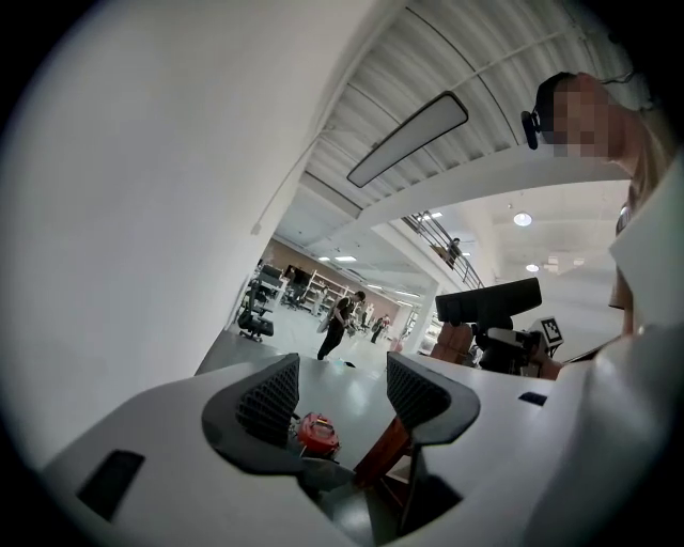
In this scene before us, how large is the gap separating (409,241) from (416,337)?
2145 mm

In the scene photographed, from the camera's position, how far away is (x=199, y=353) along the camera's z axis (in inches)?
36.54

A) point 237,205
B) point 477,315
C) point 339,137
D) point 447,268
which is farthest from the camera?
point 447,268

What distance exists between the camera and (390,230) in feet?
9.058

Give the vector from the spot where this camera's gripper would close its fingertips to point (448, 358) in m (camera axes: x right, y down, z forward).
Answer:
(0.569, 0.398, 0.612)

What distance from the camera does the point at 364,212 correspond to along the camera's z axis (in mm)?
2517

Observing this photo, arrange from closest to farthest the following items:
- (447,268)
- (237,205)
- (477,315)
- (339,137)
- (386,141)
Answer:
1. (477,315)
2. (237,205)
3. (386,141)
4. (339,137)
5. (447,268)

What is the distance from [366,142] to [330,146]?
0.459 meters

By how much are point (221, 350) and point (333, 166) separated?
8.581 feet

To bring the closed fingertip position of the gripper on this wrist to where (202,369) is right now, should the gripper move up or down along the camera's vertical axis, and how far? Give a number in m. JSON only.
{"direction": "down", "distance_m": 0.774}

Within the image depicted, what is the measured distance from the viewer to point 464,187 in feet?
3.538

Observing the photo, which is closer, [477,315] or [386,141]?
[477,315]

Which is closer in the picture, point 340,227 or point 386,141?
point 386,141

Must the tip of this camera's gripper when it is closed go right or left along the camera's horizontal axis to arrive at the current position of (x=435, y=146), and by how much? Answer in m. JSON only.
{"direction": "right", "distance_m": 0.798}

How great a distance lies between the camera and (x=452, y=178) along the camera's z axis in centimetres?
116.1

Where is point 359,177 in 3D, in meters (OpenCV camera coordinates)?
(0.175, -0.943, 1.416)

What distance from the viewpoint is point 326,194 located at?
7.857 ft

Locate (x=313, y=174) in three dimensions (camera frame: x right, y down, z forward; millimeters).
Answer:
(-427, -1544, 2221)

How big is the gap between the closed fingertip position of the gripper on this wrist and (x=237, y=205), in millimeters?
824

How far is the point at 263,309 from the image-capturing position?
265.7 centimetres

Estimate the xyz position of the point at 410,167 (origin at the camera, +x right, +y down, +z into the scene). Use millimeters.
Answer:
(708, -1106, 1395)

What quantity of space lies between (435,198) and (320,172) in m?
1.629

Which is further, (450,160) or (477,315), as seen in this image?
(450,160)

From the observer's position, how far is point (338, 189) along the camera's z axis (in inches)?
92.81

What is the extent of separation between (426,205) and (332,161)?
126.8 cm

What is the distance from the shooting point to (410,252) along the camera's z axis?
9.877 ft

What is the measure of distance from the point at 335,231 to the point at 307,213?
81.0 centimetres
